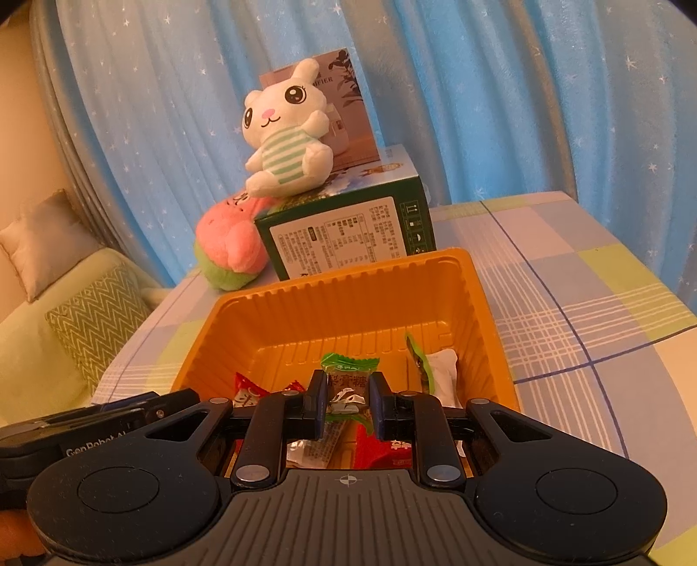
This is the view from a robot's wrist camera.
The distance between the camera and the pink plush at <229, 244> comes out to 45 cm.
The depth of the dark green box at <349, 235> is 38 cm.
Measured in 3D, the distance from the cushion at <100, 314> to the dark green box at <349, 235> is 107 cm.
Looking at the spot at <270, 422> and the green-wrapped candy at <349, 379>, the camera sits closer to the spot at <270, 422>.
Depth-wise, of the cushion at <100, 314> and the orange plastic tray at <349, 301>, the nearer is the orange plastic tray.
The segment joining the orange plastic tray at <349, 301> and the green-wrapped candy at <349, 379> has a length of 19 cm.
